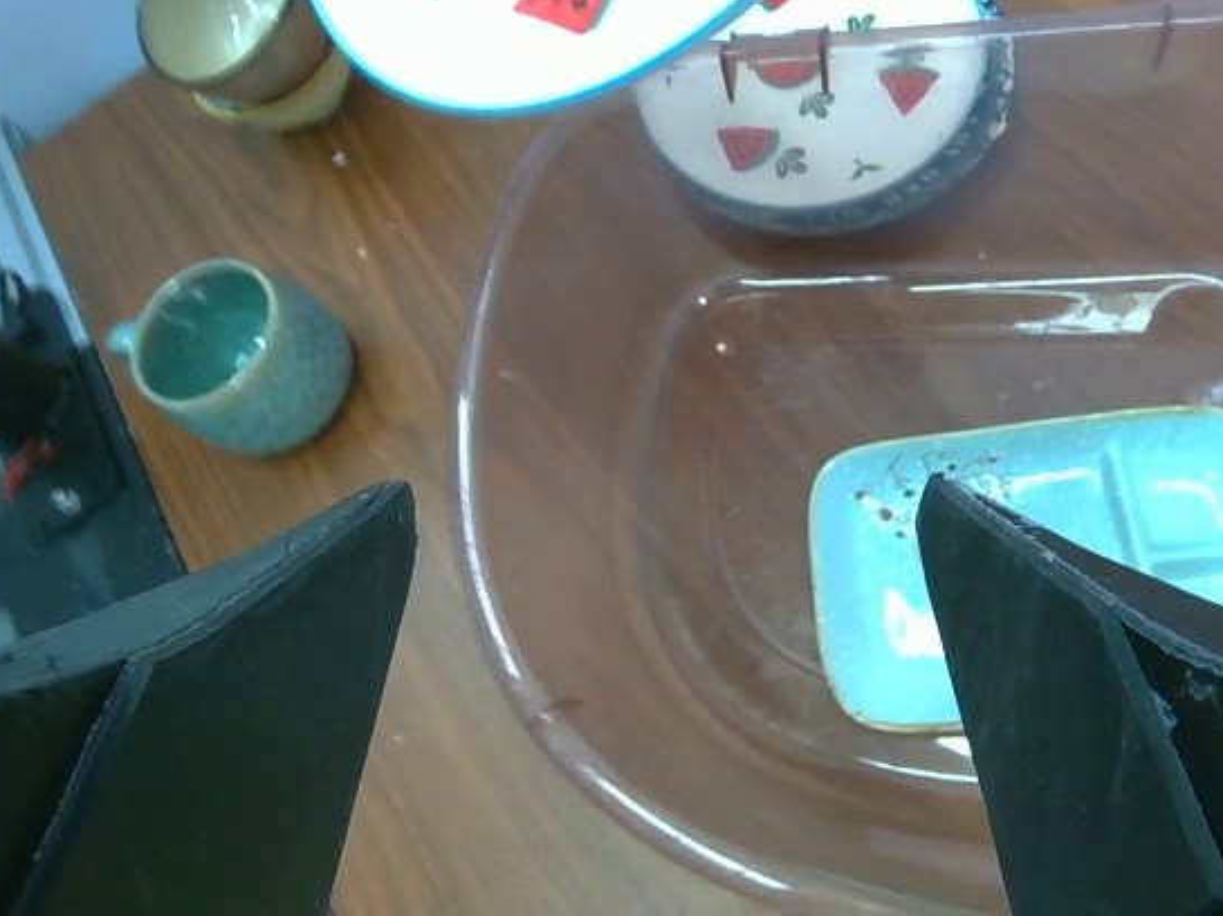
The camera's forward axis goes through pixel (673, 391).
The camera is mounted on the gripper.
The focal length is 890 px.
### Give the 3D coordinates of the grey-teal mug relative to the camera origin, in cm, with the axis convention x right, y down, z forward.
(-21.5, -2.7, 48.1)

